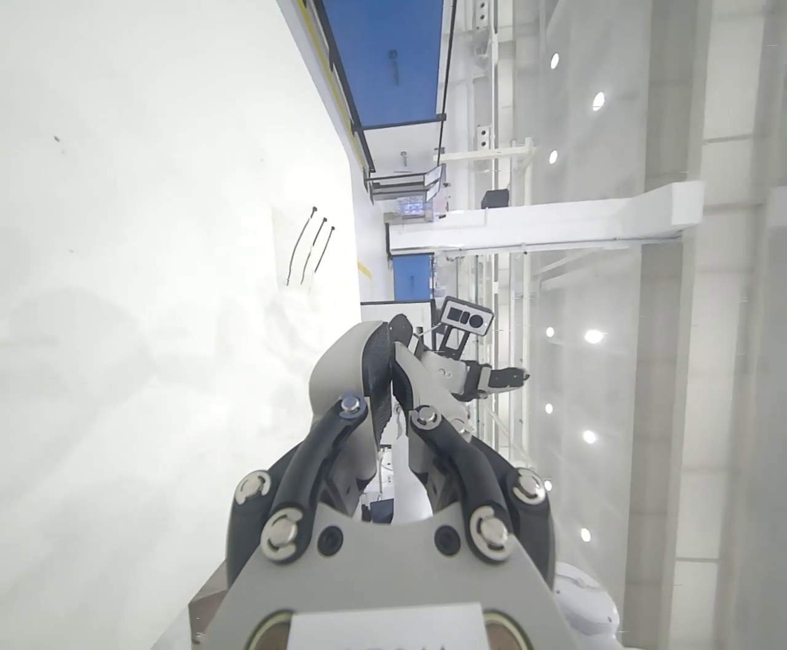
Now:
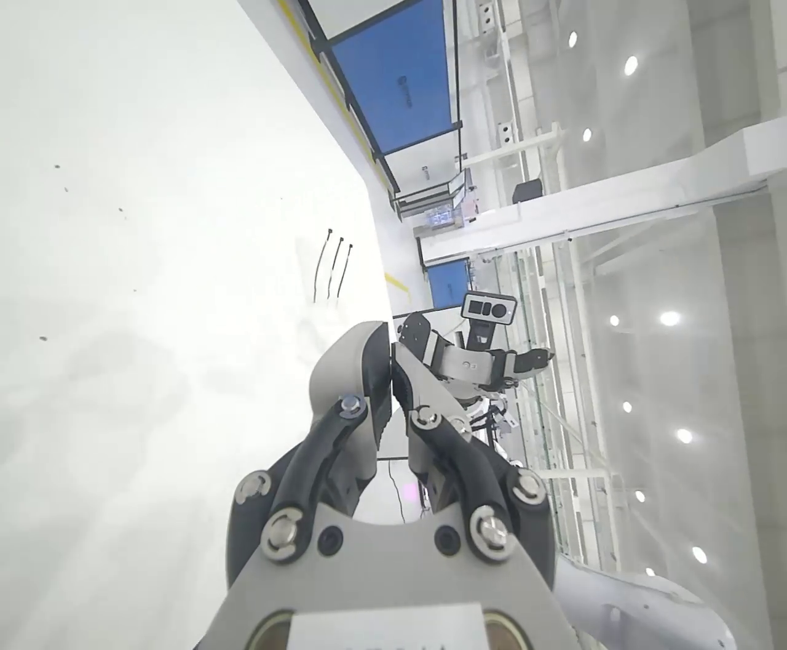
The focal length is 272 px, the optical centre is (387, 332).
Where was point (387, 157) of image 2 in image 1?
[366, 133]
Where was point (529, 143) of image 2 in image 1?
[503, 152]
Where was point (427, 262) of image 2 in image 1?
[393, 250]
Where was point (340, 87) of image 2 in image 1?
[325, 41]
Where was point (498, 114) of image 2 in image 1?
[479, 116]
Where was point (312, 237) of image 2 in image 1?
[291, 212]
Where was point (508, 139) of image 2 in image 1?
[484, 143]
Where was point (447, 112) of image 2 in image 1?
[433, 101]
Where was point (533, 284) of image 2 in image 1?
[488, 288]
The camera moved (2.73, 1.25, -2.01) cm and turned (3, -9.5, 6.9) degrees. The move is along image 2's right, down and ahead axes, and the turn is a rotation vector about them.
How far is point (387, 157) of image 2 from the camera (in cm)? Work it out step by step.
Same point in image 1: (366, 133)
Lens distortion: small
With the camera's turn undone = (366, 133) rotated by (-3, 9.5, -6.9) degrees = (389, 156)
Parallax in x = 389 - 387 = 2 px, too small to triangulate
Depth by eye ~ 219.7 cm
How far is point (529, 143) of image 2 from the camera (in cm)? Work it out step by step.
Same point in image 1: (503, 152)
Lens distortion: small
With the camera's turn undone = (503, 152) rotated by (-3, 9.5, -6.9) degrees = (532, 142)
Parallax in x = 532 - 529 = 3 px, too small to triangulate
Depth by eye ~ 311.1 cm
